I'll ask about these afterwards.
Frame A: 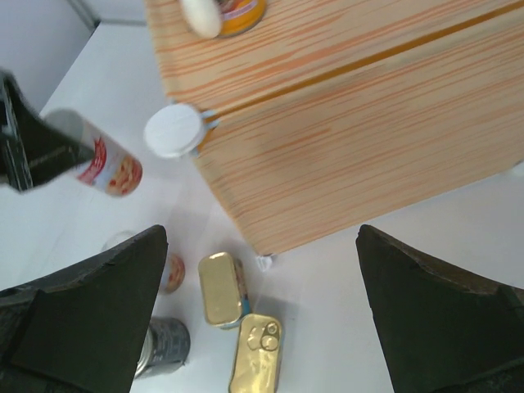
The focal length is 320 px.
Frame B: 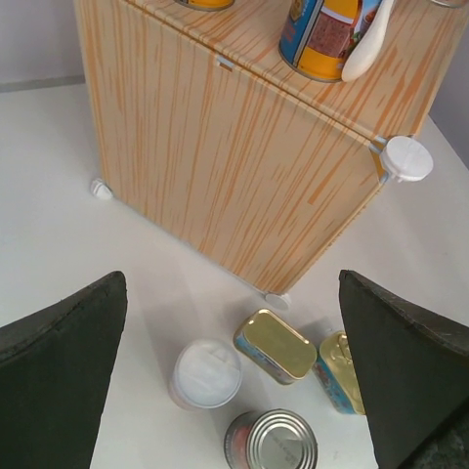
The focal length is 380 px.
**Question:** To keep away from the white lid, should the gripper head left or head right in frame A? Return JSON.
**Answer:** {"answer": "right"}

